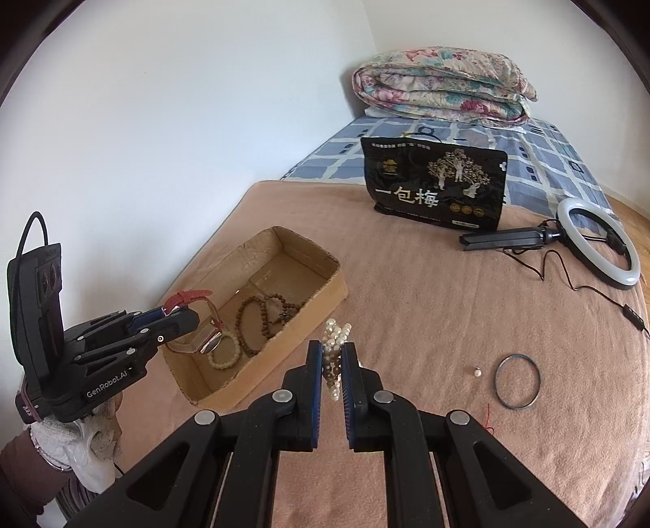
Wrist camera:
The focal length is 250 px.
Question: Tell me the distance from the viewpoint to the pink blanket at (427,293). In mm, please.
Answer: 326 millimeters.

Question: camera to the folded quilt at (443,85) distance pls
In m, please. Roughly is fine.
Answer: 0.65 meters.

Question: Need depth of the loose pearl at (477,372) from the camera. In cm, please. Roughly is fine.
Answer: 24 centimeters.

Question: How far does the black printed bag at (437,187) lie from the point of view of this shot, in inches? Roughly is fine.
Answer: 14 inches.

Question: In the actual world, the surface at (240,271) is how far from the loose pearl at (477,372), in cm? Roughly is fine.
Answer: 38 centimeters.

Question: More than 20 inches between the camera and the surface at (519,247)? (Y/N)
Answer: N.

